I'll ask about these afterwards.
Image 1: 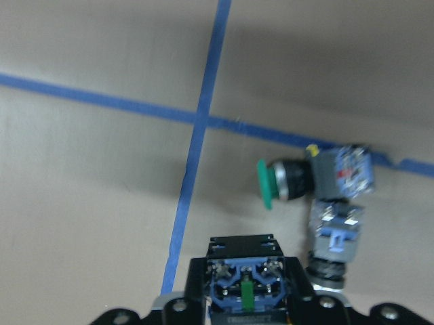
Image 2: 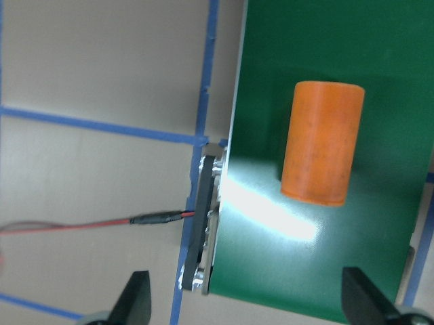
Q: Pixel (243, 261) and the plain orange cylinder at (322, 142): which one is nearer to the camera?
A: plain orange cylinder at (322, 142)
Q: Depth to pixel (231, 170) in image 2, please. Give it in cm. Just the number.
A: 25.6
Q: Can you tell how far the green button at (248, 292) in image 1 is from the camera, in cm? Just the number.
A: 12.3
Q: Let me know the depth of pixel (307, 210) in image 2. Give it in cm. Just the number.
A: 25.2
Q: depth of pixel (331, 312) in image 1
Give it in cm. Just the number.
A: 10.4
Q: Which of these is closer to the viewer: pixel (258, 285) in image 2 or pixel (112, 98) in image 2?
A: pixel (258, 285) in image 2
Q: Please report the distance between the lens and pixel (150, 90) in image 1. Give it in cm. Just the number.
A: 28.6
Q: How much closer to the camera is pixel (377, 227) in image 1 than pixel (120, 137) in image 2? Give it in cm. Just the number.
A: 6.7
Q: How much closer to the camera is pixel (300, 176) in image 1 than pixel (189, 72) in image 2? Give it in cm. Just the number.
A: 6.4
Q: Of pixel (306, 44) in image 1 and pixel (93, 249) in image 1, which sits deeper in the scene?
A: pixel (93, 249) in image 1
